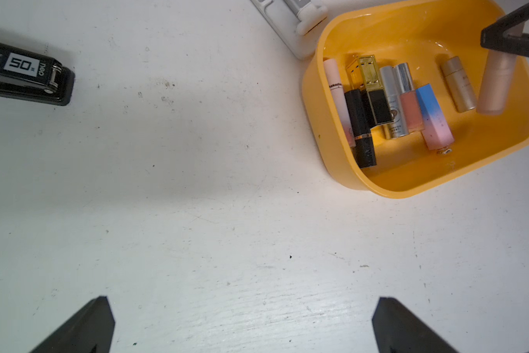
Question: which direction should the robot hand go, and how much, to face the storage box located at (418, 32) straight on
Report lengths in cm. Answer in a sentence.
Answer: The sideways and vertical offset from the gripper's axis to the storage box located at (418, 32) is 20.0 centimetres to the right and 7.9 centimetres up.

Question: Robot, how far forward along the tool axis is the storage box located at (418, 32) from your fingertips? Report lengths in cm. Answer in a sentence.
Answer: Depth-wise, along the approach, the storage box located at (418, 32) lies in front of the fingers by 28.4 centimetres.

